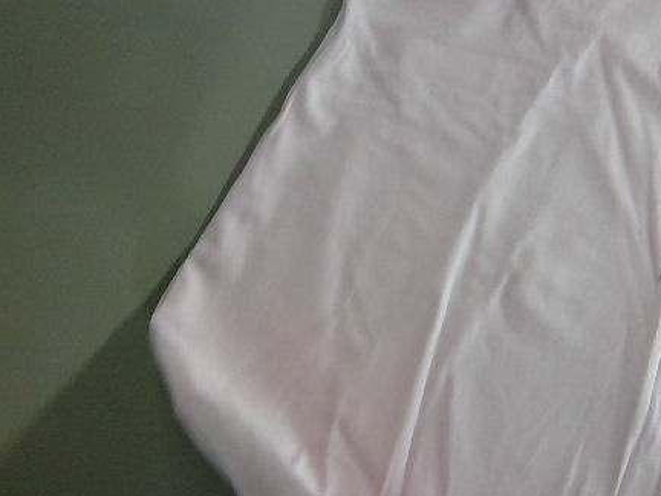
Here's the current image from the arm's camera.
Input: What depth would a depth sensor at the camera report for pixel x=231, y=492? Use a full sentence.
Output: The photo places pixel x=231, y=492 at a depth of 30.0 centimetres.
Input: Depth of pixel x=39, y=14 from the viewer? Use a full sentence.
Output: Measured from the camera, pixel x=39, y=14 is 28.3 centimetres away.
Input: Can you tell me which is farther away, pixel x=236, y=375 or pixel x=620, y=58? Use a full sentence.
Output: Between pixel x=236, y=375 and pixel x=620, y=58, the greater distance from the camera belongs to pixel x=620, y=58.
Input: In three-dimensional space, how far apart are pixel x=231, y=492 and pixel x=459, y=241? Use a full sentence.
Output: The actual distance between pixel x=231, y=492 and pixel x=459, y=241 is close to 14.8 centimetres.
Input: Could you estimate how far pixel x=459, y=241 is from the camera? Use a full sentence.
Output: Pixel x=459, y=241 is at a depth of 32.4 centimetres.
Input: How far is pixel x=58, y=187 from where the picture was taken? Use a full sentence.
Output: Pixel x=58, y=187 sits 28.5 centimetres from the camera.
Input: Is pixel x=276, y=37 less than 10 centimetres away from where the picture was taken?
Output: Nope.
